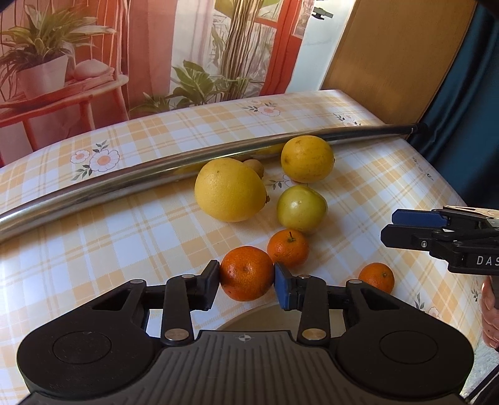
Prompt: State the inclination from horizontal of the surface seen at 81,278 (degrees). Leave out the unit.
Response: 0

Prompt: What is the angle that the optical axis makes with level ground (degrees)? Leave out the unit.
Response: 49

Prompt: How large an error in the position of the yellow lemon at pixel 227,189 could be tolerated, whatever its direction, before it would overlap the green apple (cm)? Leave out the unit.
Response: 1.3

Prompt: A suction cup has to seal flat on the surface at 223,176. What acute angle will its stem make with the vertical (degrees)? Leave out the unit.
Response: 24

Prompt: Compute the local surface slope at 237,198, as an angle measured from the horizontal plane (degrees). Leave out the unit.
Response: 55

